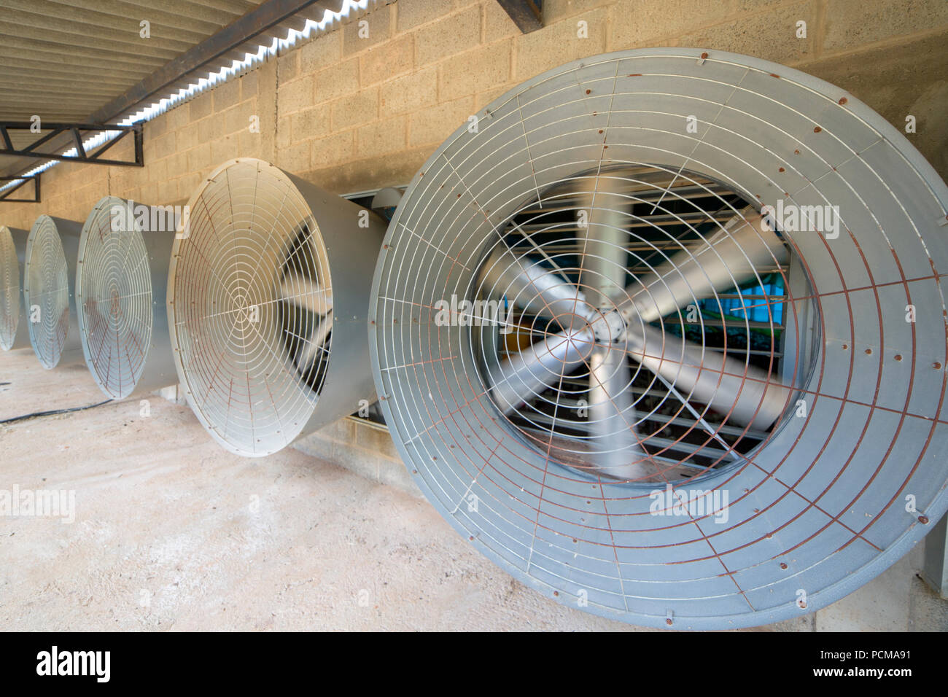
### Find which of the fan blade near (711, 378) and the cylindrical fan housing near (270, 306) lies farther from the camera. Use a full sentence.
As for the fan blade near (711, 378) and the cylindrical fan housing near (270, 306), the farther away is the cylindrical fan housing.

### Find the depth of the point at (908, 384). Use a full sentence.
Looking through the camera, the point at (908, 384) is about 1.36m away.

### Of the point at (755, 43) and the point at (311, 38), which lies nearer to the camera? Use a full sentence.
Between the point at (755, 43) and the point at (311, 38), the one that comes first in depth is the point at (755, 43).

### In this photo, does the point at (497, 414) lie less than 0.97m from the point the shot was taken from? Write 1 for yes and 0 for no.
0

